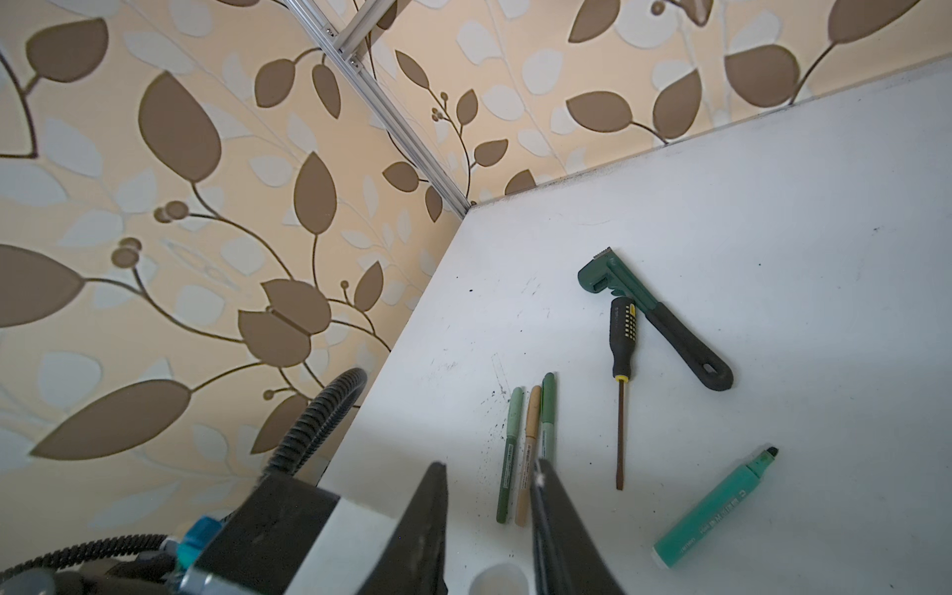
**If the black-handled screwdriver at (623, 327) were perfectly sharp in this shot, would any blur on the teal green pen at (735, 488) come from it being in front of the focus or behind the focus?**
in front of the focus

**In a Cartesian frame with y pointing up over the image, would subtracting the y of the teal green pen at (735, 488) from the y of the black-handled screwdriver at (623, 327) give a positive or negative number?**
positive

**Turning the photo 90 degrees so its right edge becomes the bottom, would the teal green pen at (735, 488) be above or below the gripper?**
below

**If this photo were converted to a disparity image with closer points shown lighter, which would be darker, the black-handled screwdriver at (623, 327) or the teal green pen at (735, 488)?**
the black-handled screwdriver

